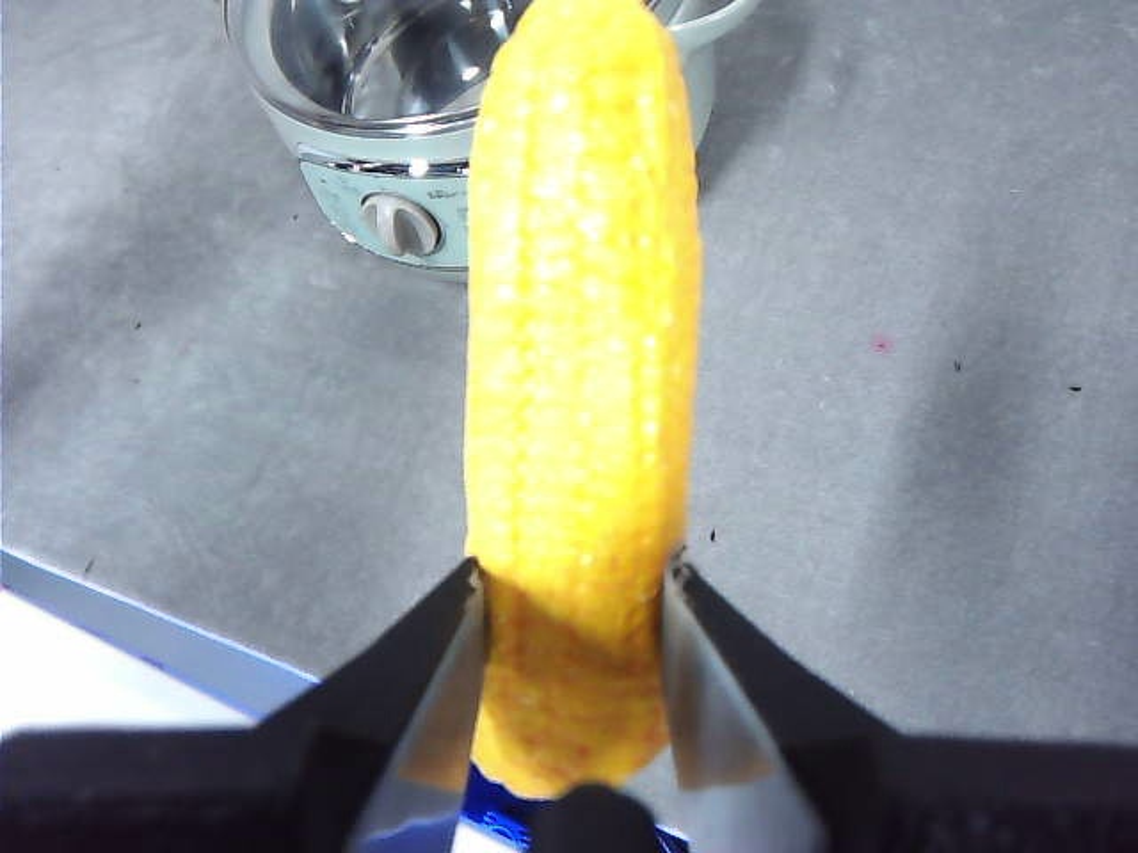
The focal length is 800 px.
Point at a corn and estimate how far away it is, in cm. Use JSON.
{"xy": [585, 372], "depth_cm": 11.6}
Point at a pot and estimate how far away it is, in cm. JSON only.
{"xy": [418, 171], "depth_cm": 36.5}
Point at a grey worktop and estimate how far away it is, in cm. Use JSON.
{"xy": [923, 390], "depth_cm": 39.7}
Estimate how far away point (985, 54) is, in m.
0.468
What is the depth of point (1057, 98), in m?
0.447
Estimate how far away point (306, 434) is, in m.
0.457
